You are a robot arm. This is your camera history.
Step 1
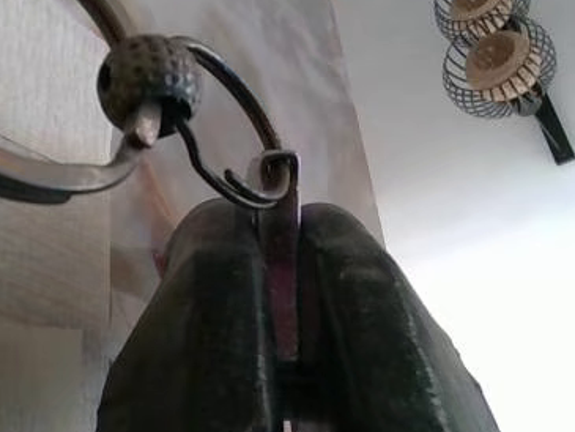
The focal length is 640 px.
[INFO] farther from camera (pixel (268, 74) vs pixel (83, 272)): Pixel (268, 74)
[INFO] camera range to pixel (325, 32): 33.8 centimeters
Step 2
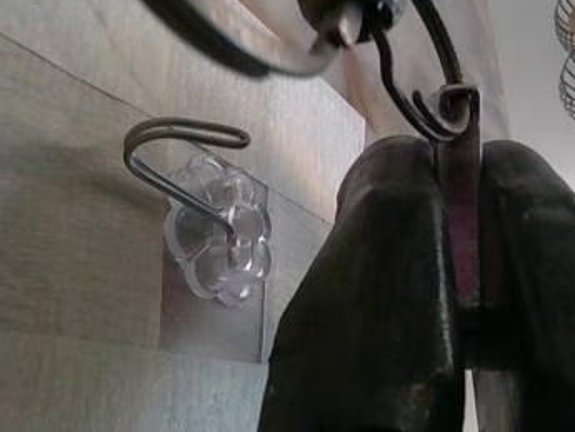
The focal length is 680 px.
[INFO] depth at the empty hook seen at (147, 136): 11.8 centimeters
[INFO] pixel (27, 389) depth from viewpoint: 9.1 centimeters
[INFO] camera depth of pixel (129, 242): 11.0 centimeters
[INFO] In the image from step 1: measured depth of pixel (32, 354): 10.1 centimeters
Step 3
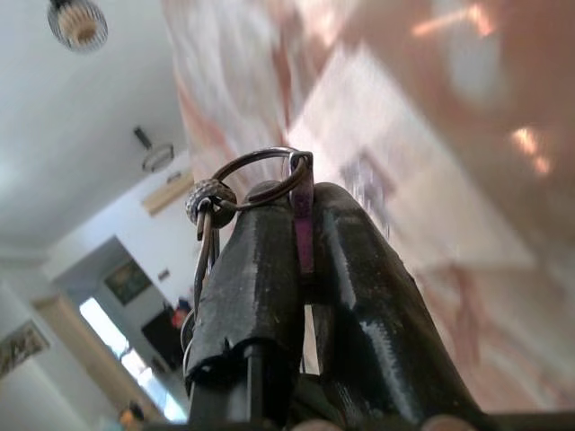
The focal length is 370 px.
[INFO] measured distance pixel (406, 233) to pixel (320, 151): 5.7 centimeters
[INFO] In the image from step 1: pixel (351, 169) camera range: 31.0 centimeters
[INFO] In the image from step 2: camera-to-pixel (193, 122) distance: 12.8 centimeters
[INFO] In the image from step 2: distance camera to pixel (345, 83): 19.6 centimeters
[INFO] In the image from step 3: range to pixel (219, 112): 30.3 centimeters
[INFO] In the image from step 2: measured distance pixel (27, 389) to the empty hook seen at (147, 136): 4.5 centimeters
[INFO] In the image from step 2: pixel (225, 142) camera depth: 13.6 centimeters
